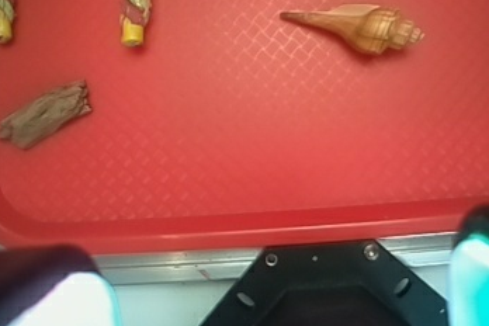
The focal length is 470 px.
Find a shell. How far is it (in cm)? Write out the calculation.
Pixel: (366, 25)
Opposite edges: (351, 4), (351, 47)
Size in pixels = 47 - 4 = 43 px
True size ≈ 2.7 cm
Depth = focal length * true size / size in pixels = 470 * 2.7 / 43 = 29.5 cm
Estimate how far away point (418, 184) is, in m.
0.294
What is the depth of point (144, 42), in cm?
29.3
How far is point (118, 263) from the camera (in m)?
0.285
